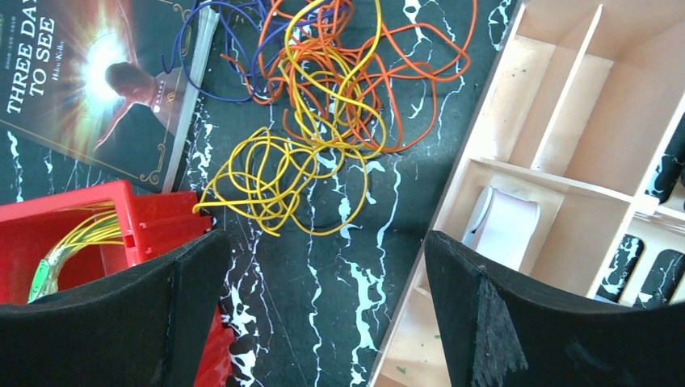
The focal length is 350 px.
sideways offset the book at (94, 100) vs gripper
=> 189 mm to the left.
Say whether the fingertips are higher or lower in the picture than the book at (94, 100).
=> Lower.
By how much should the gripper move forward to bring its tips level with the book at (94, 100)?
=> Approx. 157 mm.
